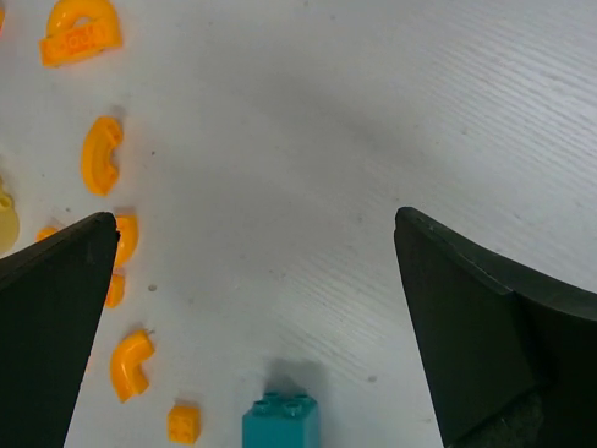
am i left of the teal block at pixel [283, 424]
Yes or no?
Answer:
yes
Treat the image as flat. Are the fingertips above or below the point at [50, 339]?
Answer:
above
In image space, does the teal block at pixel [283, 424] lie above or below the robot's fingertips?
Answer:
below
